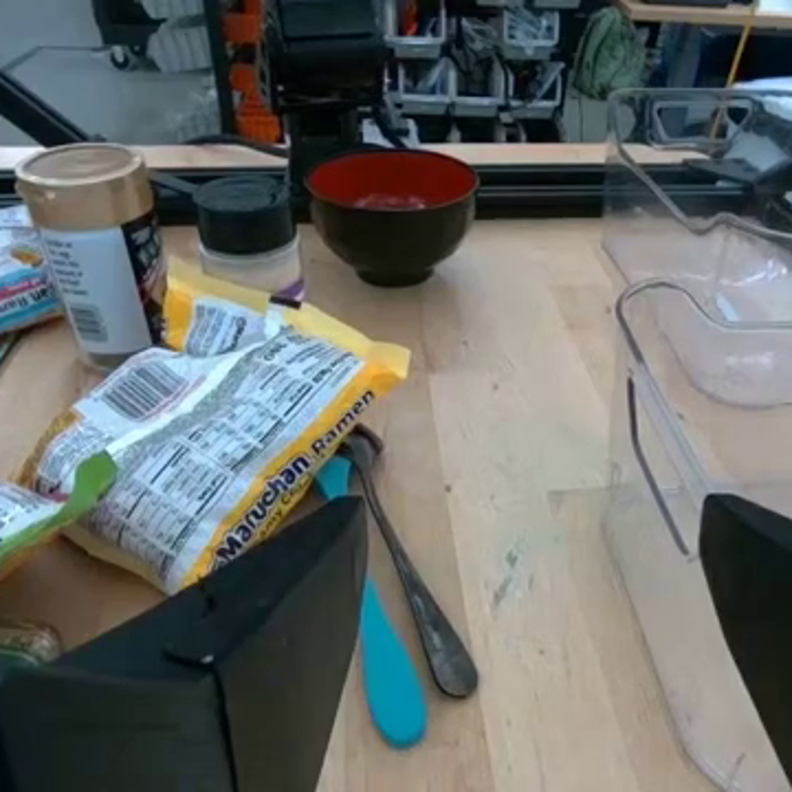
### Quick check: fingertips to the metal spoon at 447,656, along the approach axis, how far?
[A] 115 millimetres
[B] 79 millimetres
[A]

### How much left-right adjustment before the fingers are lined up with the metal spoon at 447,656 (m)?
0.017 metres left

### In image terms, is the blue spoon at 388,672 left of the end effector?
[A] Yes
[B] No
[A]

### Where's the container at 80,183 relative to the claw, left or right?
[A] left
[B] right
[A]

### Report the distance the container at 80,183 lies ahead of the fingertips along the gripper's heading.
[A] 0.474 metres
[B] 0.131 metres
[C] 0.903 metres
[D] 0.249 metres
[D]

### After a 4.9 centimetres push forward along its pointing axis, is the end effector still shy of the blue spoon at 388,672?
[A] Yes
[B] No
[A]

